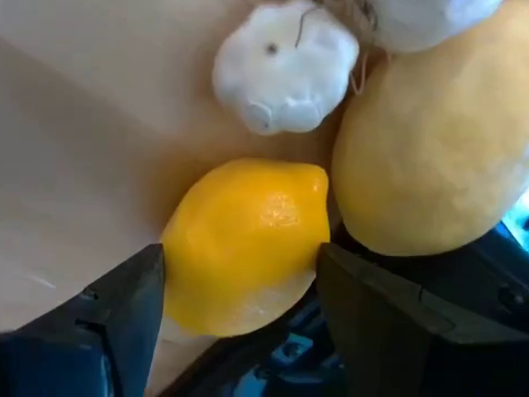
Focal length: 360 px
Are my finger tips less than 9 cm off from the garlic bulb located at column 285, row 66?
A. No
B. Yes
B

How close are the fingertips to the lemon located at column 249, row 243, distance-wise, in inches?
0.3 in

